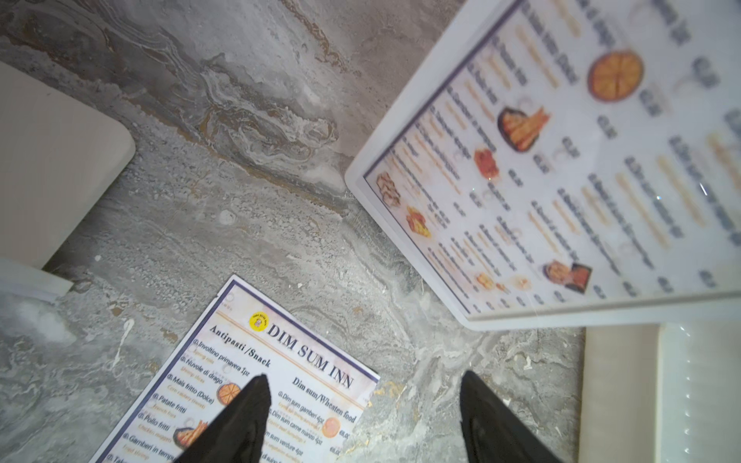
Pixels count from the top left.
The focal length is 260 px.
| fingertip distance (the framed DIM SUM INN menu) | 11.8 cm. |
